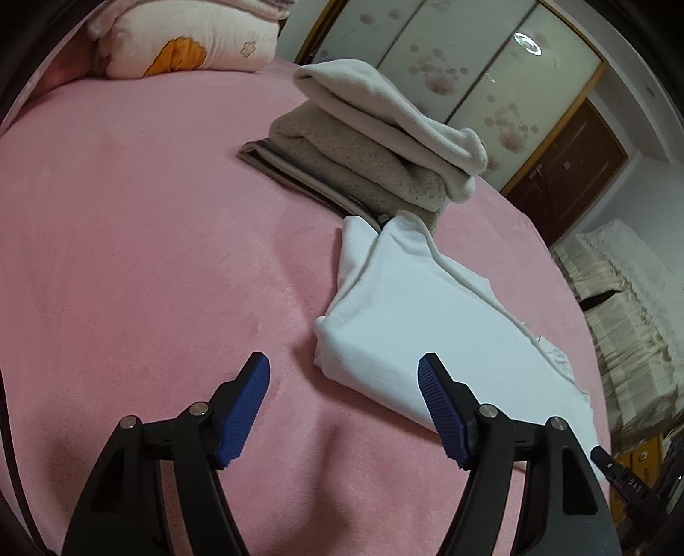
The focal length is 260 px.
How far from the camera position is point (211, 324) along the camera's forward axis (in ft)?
0.469

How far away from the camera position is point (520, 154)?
5.071 feet

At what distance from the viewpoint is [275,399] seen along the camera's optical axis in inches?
5.34

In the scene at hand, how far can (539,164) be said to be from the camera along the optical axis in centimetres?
192.0

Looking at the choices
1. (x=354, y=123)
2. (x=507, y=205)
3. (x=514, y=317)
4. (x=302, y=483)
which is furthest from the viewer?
(x=507, y=205)

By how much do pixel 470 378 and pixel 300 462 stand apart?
0.156 m

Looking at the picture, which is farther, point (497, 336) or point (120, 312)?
point (497, 336)

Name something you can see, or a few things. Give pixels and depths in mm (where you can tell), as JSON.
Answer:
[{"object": "white garment", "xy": [411, 325], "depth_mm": 201}, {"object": "pillow", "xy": [184, 47]}]

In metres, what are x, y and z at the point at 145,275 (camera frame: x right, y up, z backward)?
(-0.126, 0.010, -0.136)

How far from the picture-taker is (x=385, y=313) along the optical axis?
0.195 m

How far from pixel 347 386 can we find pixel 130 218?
20.5 centimetres

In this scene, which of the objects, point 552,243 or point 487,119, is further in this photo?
point 552,243

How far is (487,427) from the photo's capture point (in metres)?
0.065

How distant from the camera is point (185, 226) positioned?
0.175m

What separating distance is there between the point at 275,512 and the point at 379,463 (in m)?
0.070

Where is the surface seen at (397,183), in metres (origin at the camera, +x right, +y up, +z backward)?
(0.061, 0.115, -0.261)

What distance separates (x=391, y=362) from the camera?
0.163m

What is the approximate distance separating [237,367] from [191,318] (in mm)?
41
